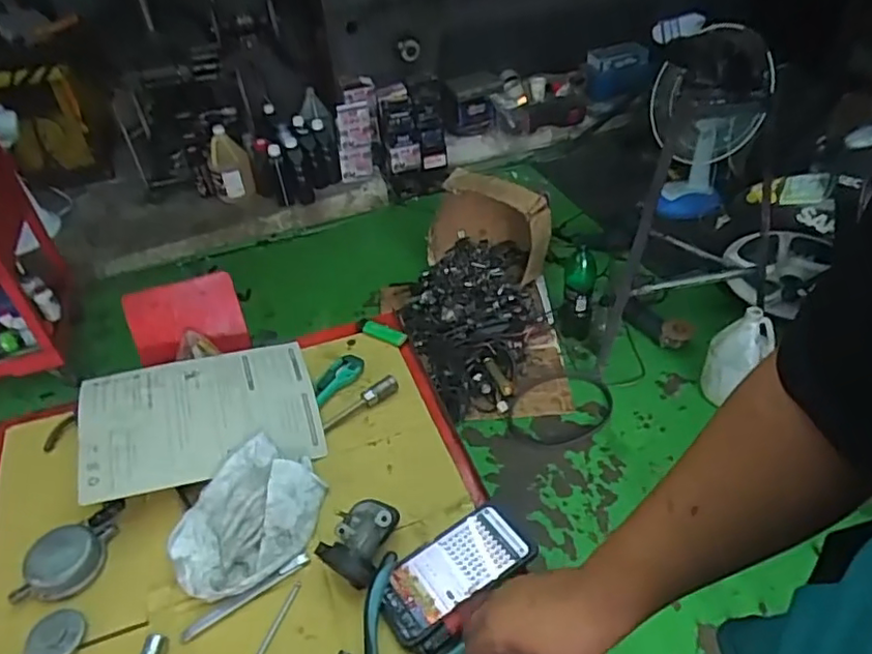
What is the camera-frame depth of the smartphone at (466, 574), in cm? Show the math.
Edges: (510, 519), (397, 640)
Physical size parallel to the image plane ≈ 16.7 cm
Apparent size = √((510 - 397)² + (640 - 519)²) = 166 px
Focal length ≈ 630 px
Distance = focal length × physical size / apparent size = 630 × 16.7 / 166 = 63.4 cm
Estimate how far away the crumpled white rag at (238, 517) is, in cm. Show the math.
Edges: (304, 457), (196, 598)
Physical size parallel to the image plane ≈ 19.4 cm
Apparent size = √((304 - 196)² + (598 - 457)²) = 178 px
Distance = focal length × physical size / apparent size = 630 × 19.4 / 178 = 68.7 cm
